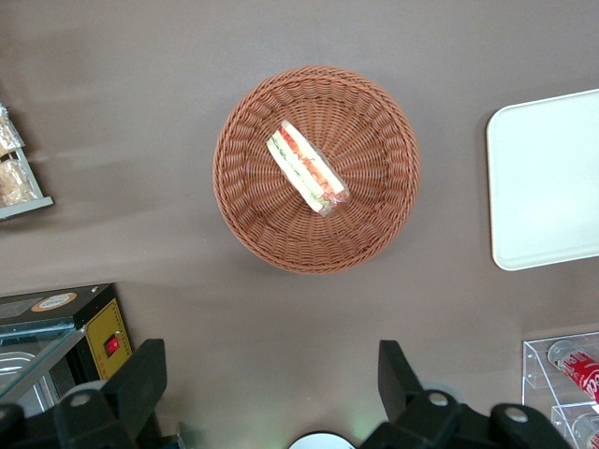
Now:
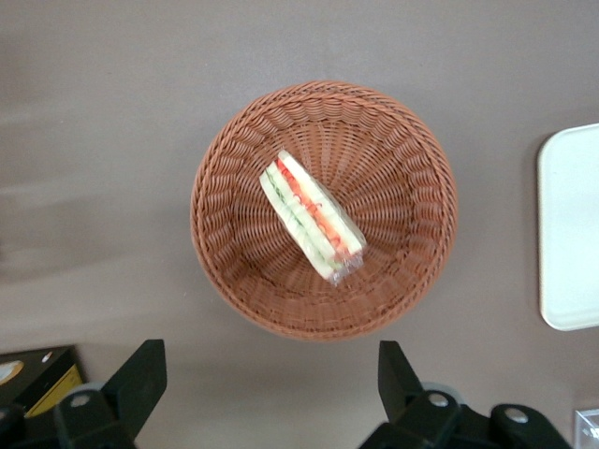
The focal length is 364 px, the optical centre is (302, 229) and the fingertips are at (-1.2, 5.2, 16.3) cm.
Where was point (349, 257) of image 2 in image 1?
[334, 195]
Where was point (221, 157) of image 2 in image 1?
[237, 125]
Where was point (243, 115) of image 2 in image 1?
[255, 92]
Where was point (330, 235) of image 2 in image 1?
[321, 180]
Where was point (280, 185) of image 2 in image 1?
[282, 147]
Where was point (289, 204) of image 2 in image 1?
[289, 160]
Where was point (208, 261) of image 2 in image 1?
[226, 208]
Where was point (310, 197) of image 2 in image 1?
[305, 154]
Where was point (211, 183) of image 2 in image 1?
[229, 146]
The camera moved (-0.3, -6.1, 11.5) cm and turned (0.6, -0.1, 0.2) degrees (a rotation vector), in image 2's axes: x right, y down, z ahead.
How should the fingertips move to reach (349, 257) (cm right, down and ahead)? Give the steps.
In image 1: (334, 195)
Lens distortion: small
With the camera's turn undone = (334, 195) rotated by (-0.6, 0.1, -0.2) degrees = (334, 199)
Disparity in y = 199 - 257 = -58 px
Pixels from centre = 199 - 229 = -30 px
Depth = (focal length · move down - pixels from centre · move ahead) / disparity = (364 · (-6.1) - (-30) · 11.5) / (-58) = (-2220.4 - (-345)) / (-58) = -1875.4 / (-58) = 32.3 cm
Right of the camera = (x - centre x) · depth / focal length = (349 - 302) · 32.3 / 364 = 4.2 cm
Down from the camera = (y - centre y) · depth / focal length = (257 - 229) · 32.3 / 364 = 2.5 cm
From the fingertips = (right, down, depth) - fingertips = (4.2, 2.5, 32.3) - (-1.2, 5.2, 16.3) = (5.4, -2.7, 16.0) cm
Is that point where the fingertips would close? no
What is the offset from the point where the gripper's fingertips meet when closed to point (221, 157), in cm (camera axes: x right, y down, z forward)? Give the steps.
In image 1: (237, 125)
Lens distortion: small
With the camera's turn undone = (237, 125) rotated by (-0.6, 0.1, -0.2) degrees = (237, 129)
Disparity in y = 129 - 157 = -28 px
Pixels from centre = 129 - 229 = -100 px
Depth = (focal length · move down - pixels from centre · move ahead) / disparity = (364 · (-6.1) - (-100) · 11.5) / (-28) = (-2220.4 - (-1150)) / (-28) = -1070.4 / (-28) = 38.2 cm
Right of the camera = (x - centre x) · depth / focal length = (221 - 302) · 38.2 / 364 = -8.5 cm
Down from the camera = (y - centre y) · depth / focal length = (157 - 229) · 38.2 / 364 = -7.6 cm
From the fingertips = (right, down, depth) - fingertips = (-8.5, -7.6, 38.2) - (-1.2, 5.2, 16.3) = (-7.3, -12.8, 21.9) cm
Is that point where the fingertips would close? no
